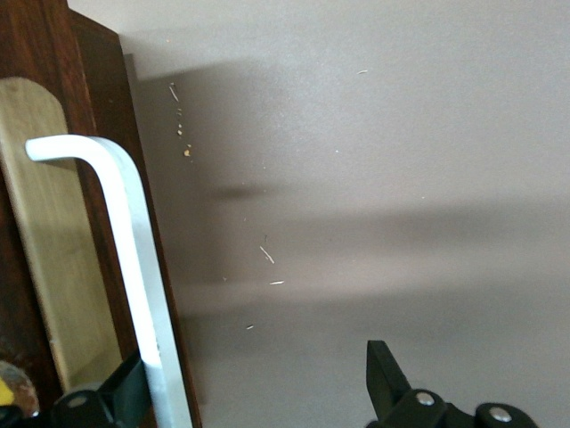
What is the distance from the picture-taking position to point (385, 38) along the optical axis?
9.00 inches

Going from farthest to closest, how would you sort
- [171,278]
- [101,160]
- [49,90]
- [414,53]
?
[171,278]
[414,53]
[49,90]
[101,160]

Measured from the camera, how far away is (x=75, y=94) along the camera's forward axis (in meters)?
0.16

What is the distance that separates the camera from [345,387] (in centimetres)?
28.5

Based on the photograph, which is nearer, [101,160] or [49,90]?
[101,160]

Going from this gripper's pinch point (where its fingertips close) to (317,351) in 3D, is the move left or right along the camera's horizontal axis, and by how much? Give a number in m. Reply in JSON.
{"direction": "right", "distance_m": 0.035}

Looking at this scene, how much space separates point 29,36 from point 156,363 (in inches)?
5.64

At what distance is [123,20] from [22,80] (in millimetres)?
161

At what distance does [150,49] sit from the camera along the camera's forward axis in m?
0.26

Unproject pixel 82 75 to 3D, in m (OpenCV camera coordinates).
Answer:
(-0.095, -0.066, 0.159)

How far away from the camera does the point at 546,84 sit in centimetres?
21.7

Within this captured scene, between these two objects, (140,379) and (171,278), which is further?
(171,278)

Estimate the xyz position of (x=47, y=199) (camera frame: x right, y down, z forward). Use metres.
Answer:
(-0.093, -0.007, 0.132)

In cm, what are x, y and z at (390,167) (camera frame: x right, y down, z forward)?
(7.3, -3.6, 24.4)

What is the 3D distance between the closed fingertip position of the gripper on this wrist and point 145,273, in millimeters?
71

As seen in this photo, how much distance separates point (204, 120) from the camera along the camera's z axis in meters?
0.26

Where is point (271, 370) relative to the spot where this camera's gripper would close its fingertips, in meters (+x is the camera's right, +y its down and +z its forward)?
(-0.004, 0.068, 0.130)

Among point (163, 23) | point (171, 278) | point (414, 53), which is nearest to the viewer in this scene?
point (414, 53)

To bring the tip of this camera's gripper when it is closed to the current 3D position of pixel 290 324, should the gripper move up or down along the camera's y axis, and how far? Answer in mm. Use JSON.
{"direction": "down", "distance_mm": 25}

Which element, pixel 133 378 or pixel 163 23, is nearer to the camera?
pixel 133 378

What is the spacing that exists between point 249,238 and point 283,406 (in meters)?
0.15

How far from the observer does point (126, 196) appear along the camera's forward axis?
0.12m

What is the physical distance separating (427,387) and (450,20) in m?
0.27

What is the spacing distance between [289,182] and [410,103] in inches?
3.94

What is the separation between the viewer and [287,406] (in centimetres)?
29.8

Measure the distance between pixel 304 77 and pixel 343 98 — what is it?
32 mm

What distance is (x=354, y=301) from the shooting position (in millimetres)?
269
